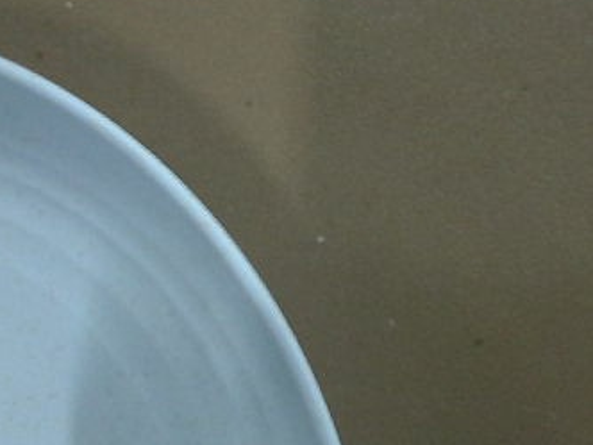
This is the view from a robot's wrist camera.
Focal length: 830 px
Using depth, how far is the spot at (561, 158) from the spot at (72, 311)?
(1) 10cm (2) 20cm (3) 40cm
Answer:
(1) 10cm
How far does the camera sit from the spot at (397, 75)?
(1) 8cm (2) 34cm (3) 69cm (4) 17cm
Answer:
(4) 17cm
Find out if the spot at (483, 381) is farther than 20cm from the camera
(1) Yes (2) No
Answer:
(2) No
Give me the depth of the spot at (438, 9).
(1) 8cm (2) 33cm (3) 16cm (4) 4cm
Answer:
(3) 16cm
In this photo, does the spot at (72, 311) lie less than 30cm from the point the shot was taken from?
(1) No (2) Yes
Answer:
(2) Yes
